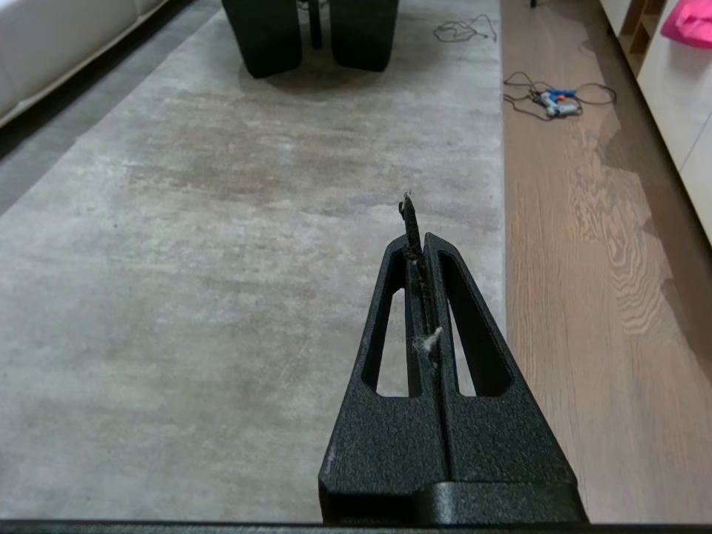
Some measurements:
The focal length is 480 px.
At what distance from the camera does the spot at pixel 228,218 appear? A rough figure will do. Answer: 1.4 m
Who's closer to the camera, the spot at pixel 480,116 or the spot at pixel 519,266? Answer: the spot at pixel 519,266
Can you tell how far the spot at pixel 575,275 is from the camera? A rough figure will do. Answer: 1.2 m
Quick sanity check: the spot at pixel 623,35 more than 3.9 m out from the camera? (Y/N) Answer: N
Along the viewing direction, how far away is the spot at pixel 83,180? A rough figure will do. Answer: 1.5 m
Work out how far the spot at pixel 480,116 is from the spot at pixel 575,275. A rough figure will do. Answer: 0.8 m
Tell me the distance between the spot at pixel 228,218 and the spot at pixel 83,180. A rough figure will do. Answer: 0.5 m
